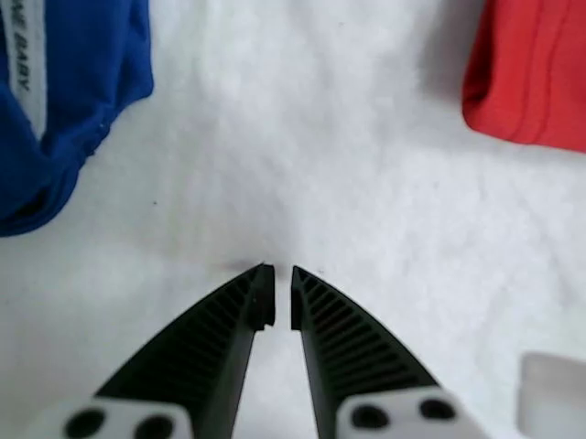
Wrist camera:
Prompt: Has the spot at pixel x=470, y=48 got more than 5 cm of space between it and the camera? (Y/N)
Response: Y

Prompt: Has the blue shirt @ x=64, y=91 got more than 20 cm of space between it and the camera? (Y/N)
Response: N

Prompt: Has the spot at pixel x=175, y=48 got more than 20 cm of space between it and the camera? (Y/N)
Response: N

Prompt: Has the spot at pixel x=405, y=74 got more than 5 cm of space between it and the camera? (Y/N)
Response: Y

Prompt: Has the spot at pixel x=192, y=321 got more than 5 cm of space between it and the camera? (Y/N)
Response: Y

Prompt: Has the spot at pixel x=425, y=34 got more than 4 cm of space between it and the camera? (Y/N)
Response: Y

